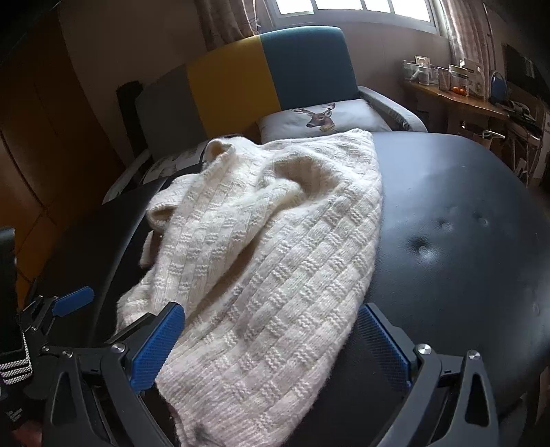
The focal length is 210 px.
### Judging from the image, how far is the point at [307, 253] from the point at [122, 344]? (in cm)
16 centimeters or so.

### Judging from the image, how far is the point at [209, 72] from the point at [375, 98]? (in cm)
73 centimeters or so.

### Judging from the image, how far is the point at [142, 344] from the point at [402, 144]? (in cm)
49 centimeters or so.

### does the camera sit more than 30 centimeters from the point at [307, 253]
No

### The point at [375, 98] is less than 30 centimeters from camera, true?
No

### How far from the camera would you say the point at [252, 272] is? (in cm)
20 centimeters or so.

